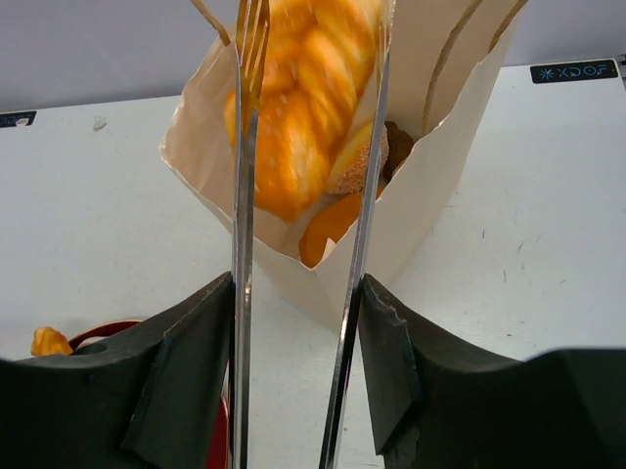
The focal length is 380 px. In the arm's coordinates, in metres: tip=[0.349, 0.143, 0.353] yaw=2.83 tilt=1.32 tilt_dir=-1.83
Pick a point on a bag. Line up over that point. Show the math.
Bag: pixel (451, 43)
Going straight down, the gripper lands at: (364, 371)
Error right in the picture ≈ 0.105 m
Error up in the picture ≈ 0.248 m
Picture right, in the arm's axes = (cos(yaw), sin(yaw)) = (cos(2.83), sin(2.83)) = (-0.952, 0.307)
Picture up, in the arm's axes = (-sin(yaw), cos(yaw)) = (-0.307, -0.952)
Move = error right × picture right + error up × picture up = 0.105 × (-0.952, 0.307) + 0.248 × (-0.307, -0.952) = (-0.176, -0.204) m
Target = tip + move = (0.349, 0.143) + (-0.176, -0.204) = (0.173, -0.061) m
Length of the move = √((-0.176)² + (-0.204)²) = 0.269 m
Lined up already (within 0.02 m)? 0.269 ≥ 0.02, so no
